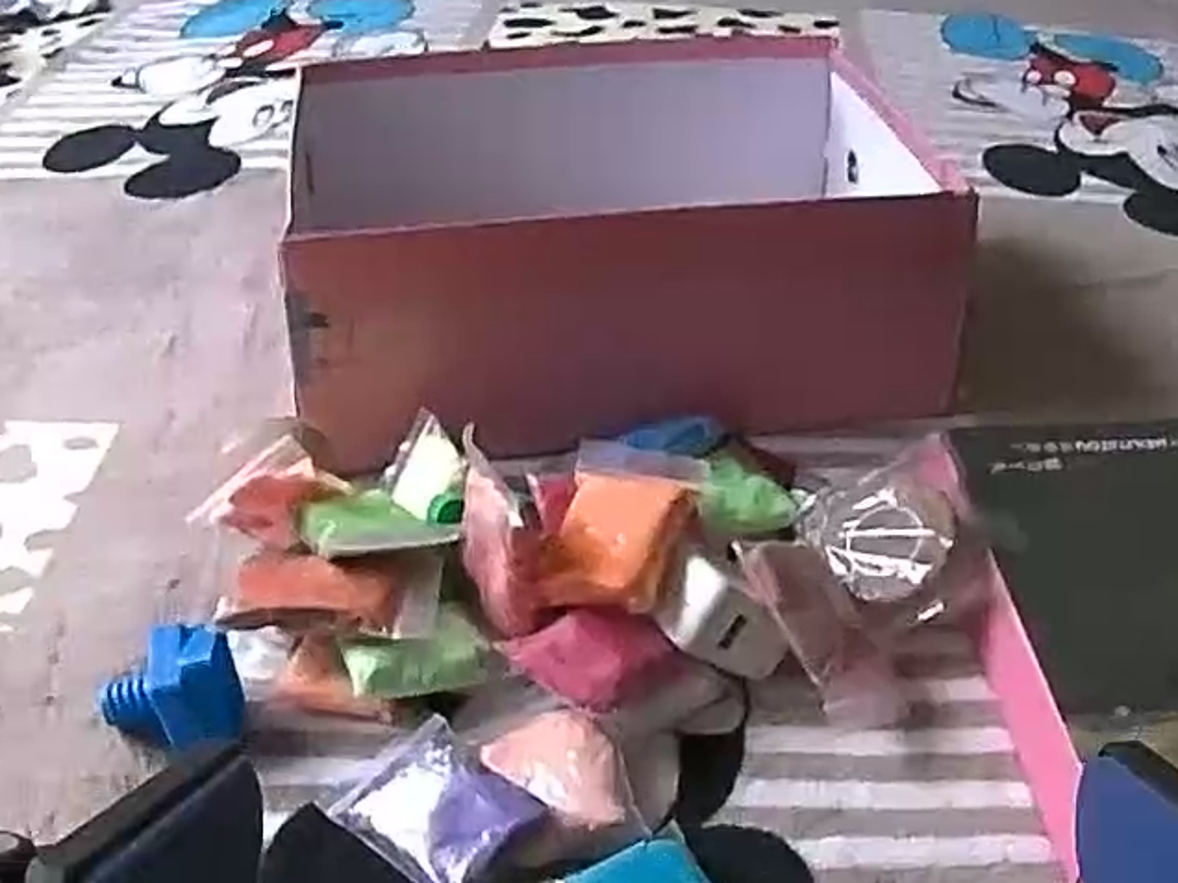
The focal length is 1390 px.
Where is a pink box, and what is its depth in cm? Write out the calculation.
Position in the image: (534, 243)
Endpoints: (281, 271), (975, 211)
Size in the image = √((975 - 281)² + (271 - 211)²) = 697 px
True size ≈ 27.5 cm
Depth = focal length · true size / size in the image = 1390 · 27.5 / 697 = 54.8 cm
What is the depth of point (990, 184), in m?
0.82
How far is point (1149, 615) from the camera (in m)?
0.46
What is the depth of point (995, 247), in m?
0.75
